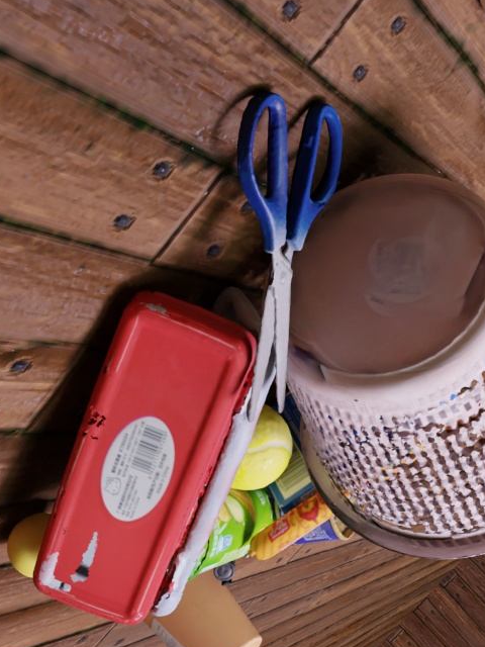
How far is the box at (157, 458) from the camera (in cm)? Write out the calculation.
Opposite edges: (204, 309), (89, 613)
Actual size ≈ 19.4 cm
Apparent size = √((204 − 89)² + (613 − 309)²) = 325 px
Focal length ≈ 930 px
Depth = focal length × actual size ÷ apparent size = 930 × 19.4 ÷ 325 = 55.5 cm
